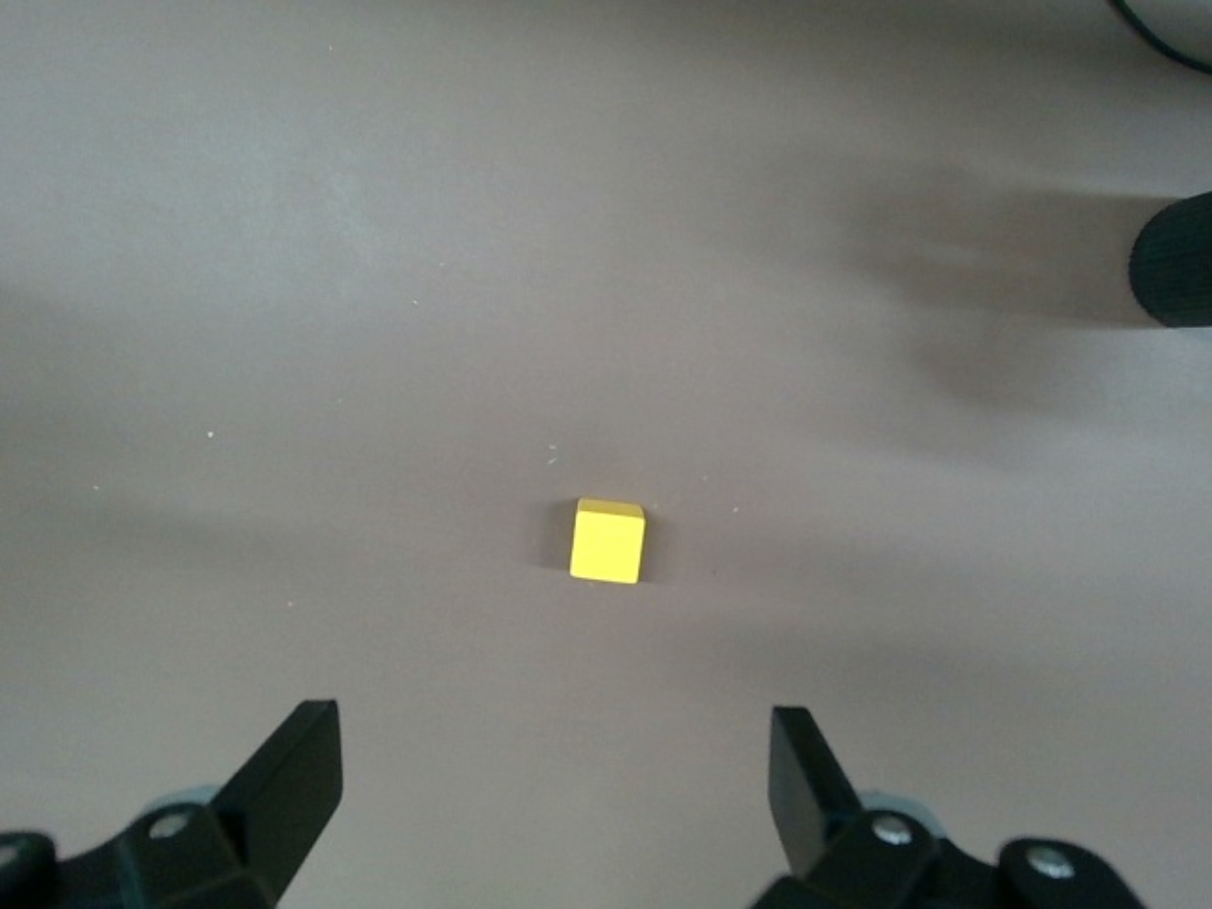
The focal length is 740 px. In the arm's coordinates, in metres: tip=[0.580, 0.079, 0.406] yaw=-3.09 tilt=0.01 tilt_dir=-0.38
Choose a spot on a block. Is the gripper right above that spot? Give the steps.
Block: pixel (610, 544)
Spot straight below the gripper: (596, 475)
Gap right in the image ≈ 0.011 m
Gap up in the image ≈ -0.044 m
Image right, in the arm's axes = (cos(yaw), sin(yaw)) = (cos(-3.09), sin(-3.09)) = (-0.999, -0.052)
Image up, in the arm's axes = (-sin(yaw), cos(yaw)) = (0.052, -0.999)
Move = gap right * image right + gap up * image up = 0.011 * (-0.999, -0.052) + (-0.044) * (0.052, -0.999) = (-0.013, 0.043) m
Goal = tip + move = (0.580, 0.079) + (-0.013, 0.043) = (0.567, 0.122) m
Length of the move = sqrt((-0.013)^2 + 0.043^2) = 0.045 m
Lined up (within 0.02 m)? 0.045 >= 0.02, so no
